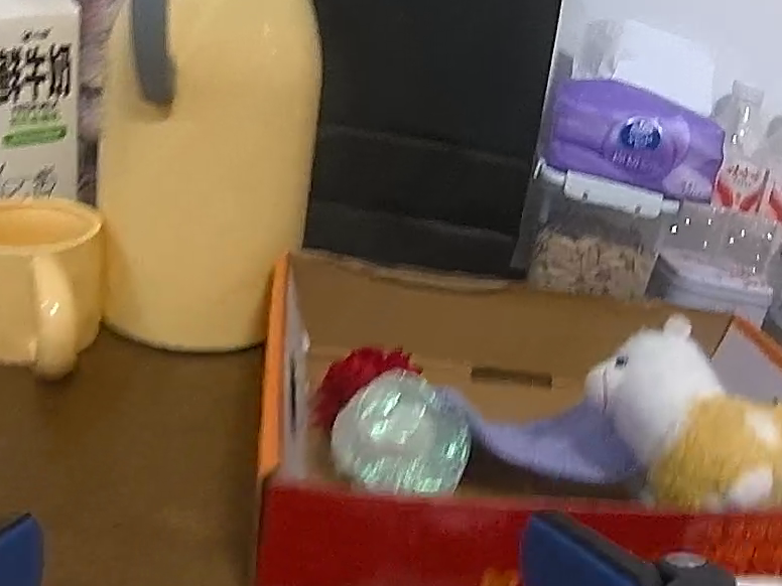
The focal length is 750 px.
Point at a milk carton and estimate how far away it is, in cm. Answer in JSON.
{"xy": [18, 25], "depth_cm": 47.2}
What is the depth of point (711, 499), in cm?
26.6
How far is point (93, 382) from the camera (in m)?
0.44
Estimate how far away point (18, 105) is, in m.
0.50
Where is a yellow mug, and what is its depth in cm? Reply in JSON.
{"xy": [29, 262], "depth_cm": 40.6}
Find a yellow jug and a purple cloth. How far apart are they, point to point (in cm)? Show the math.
Yellow jug: pixel (215, 65), depth ~ 39.9 cm
Purple cloth: pixel (572, 448), depth ~ 36.6 cm
Offset in the image plane ~ 28.0 cm
Depth offset = 39.9 - 36.6 = 3.3 cm
Distance = sqrt(offset in the image plane**2 + depth offset**2) = sqrt(28.0**2 + 3.3**2) = 28.2 cm
